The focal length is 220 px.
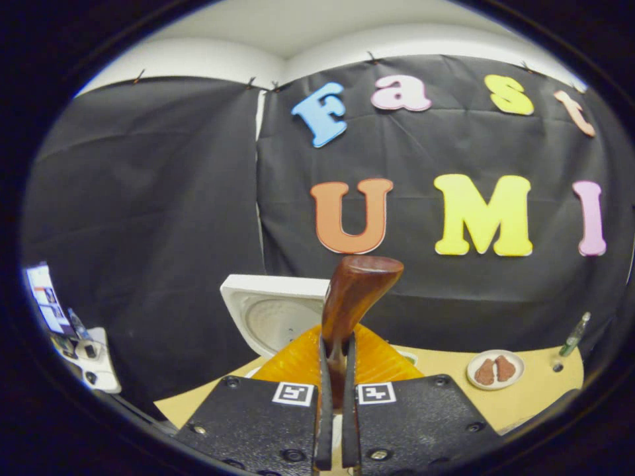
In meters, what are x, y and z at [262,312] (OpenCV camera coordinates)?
(-0.093, 0.140, 0.329)

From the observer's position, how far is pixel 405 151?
67.8cm

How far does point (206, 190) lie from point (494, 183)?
1107 mm

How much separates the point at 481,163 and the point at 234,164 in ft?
3.20

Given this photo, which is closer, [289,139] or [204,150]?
[204,150]

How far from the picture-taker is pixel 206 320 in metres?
0.81

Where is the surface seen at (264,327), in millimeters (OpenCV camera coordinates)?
(-96, 179, 341)

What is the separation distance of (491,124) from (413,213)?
21.43 inches

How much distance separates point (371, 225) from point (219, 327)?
84.2 centimetres

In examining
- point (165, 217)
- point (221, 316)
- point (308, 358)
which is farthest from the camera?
point (221, 316)

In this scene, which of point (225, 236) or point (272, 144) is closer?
point (225, 236)

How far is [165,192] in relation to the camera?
74.9 centimetres

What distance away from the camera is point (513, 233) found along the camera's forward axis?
49.0 cm

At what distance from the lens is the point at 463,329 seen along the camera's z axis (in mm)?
567

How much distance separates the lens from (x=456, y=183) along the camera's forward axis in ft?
1.97

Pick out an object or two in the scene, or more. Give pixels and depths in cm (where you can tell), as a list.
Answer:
- cooker lid (270,317): 33.0 cm
- green bottle (574,336)
- wooden spoon (354,297): 9.3 cm

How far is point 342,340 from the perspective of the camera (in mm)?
111

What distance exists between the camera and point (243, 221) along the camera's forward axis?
860 millimetres
